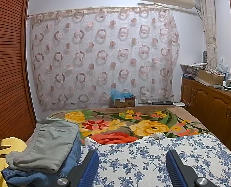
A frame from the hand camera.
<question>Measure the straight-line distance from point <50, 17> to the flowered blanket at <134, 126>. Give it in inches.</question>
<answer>about 78.0 in</answer>
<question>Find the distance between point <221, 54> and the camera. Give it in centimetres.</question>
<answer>about 171.8 cm</answer>
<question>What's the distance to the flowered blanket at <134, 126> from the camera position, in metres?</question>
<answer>about 1.217 m</answer>
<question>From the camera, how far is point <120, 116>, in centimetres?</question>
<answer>about 140.9 cm</answer>
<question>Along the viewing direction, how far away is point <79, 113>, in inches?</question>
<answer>about 56.9 in</answer>
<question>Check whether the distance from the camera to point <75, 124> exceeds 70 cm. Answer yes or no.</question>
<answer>no</answer>
